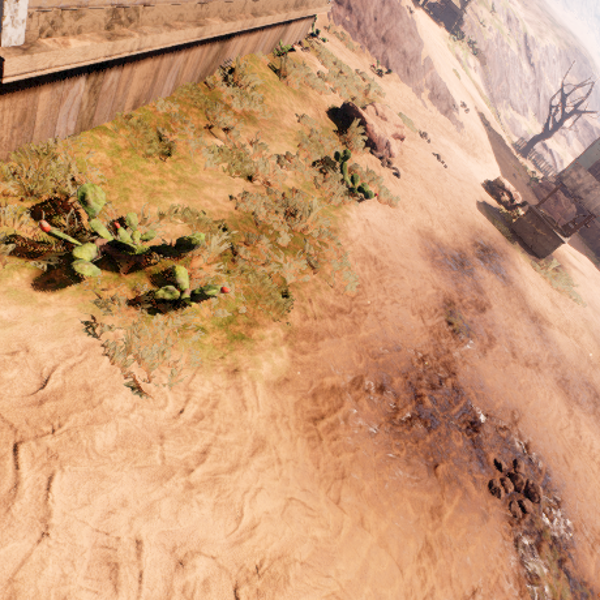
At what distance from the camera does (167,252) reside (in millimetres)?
3315

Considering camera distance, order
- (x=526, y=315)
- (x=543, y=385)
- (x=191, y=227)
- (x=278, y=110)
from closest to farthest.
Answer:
(x=191, y=227), (x=543, y=385), (x=278, y=110), (x=526, y=315)

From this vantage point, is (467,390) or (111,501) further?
(467,390)

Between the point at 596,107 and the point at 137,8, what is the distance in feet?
269

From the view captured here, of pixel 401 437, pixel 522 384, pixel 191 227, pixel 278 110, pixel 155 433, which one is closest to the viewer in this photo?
pixel 155 433

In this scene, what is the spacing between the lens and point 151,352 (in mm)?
2890

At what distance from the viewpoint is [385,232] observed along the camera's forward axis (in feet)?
22.6

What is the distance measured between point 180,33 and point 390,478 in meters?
4.62

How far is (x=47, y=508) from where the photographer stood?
2052mm

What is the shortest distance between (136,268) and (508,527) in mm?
4149

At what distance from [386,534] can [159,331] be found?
229cm

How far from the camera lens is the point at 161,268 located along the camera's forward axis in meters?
3.61

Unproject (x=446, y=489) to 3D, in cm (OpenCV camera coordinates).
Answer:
(138, 178, 365)

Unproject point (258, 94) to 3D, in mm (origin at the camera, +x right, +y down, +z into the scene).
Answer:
(-613, -3180, 7036)

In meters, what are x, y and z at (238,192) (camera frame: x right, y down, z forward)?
(-0.71, -1.23, 5.13)

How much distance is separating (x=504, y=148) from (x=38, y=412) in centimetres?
2485

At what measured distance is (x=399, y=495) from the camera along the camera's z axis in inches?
131

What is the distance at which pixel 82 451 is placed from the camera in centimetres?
233

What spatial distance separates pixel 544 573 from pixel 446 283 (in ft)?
14.6

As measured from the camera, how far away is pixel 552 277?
11.9 m

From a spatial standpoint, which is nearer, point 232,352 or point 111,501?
point 111,501

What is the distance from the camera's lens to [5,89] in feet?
9.98
